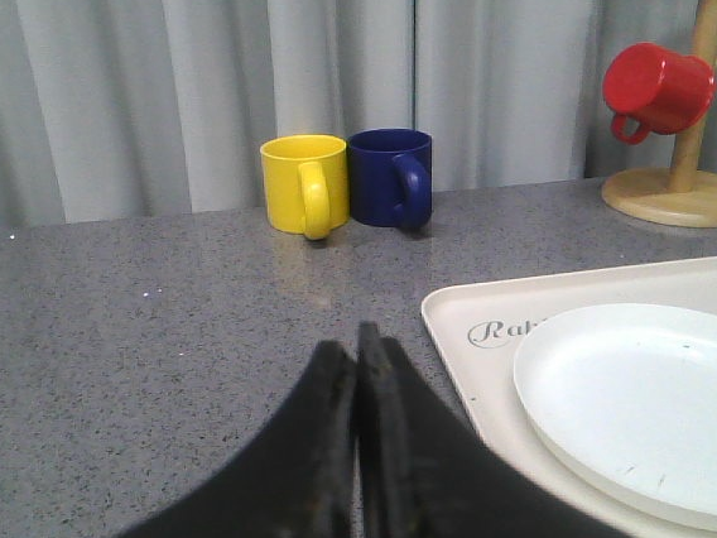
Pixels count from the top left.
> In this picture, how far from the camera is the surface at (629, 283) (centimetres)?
Maybe 50.7 centimetres.
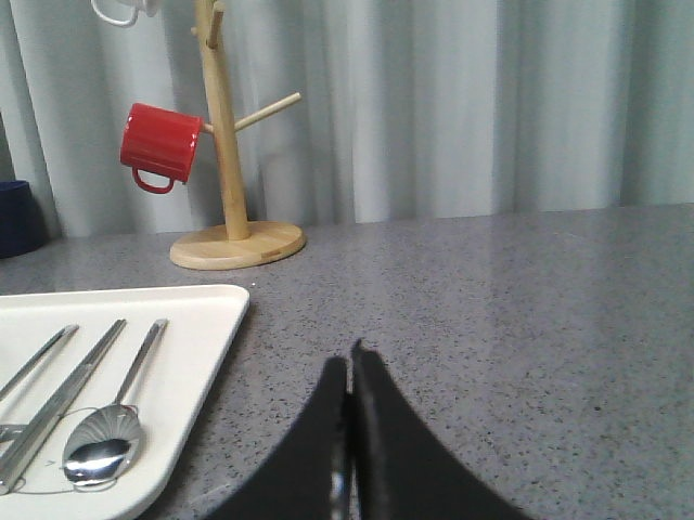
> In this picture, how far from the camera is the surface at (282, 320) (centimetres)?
Maybe 42.3 centimetres.
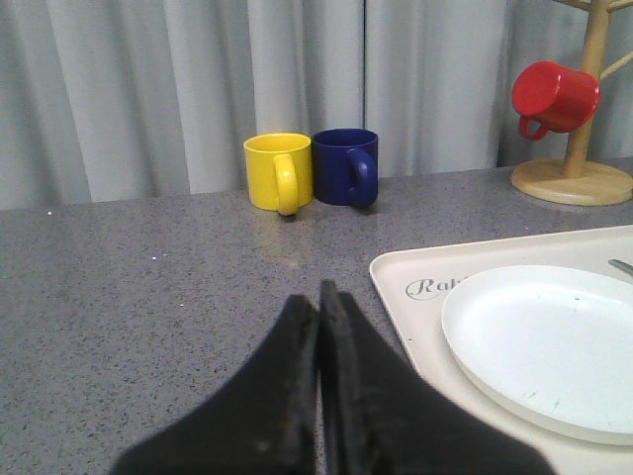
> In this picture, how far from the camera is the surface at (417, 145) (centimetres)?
Maybe 72.4 centimetres.
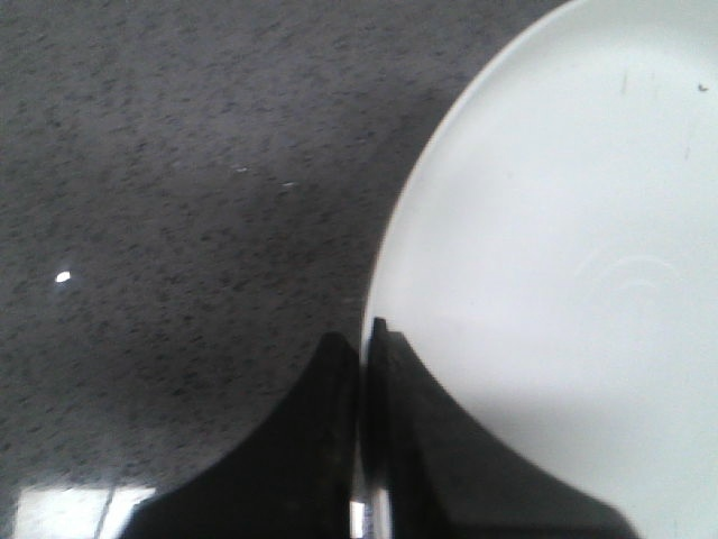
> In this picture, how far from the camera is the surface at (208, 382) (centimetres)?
Maybe 23.4 centimetres.
